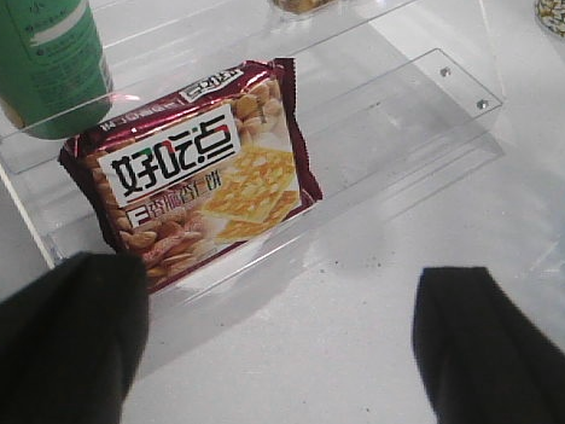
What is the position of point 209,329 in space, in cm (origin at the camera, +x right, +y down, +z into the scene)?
(-4.8, 7.7, 39.9)

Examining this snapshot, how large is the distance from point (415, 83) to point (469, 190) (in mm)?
119

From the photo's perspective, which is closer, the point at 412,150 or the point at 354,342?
the point at 354,342

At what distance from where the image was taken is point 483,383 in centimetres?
8.2

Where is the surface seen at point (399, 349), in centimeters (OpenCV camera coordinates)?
(7.5, 8.8, 39.1)

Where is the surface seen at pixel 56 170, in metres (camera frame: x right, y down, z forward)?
(-0.178, -0.033, 0.468)

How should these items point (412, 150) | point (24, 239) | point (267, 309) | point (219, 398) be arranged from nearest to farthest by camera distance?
1. point (219, 398)
2. point (267, 309)
3. point (24, 239)
4. point (412, 150)

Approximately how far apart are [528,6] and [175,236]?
436mm

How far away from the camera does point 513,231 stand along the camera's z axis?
1.440 feet

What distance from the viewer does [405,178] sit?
465mm

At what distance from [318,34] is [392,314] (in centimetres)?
19.8

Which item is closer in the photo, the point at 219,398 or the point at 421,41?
the point at 219,398

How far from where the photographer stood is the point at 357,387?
37.9cm

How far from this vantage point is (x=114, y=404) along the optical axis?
9.5 centimetres

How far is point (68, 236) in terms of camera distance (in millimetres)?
436

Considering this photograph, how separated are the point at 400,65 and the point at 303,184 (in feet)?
0.62

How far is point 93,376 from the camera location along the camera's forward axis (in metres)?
0.08

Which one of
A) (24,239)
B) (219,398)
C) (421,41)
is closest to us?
(219,398)

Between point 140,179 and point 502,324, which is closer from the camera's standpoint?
point 502,324

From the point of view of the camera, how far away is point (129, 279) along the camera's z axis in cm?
10.6

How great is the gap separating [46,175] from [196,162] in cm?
17.7

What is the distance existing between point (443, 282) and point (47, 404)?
0.07 metres

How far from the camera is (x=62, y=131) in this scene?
1.107 feet
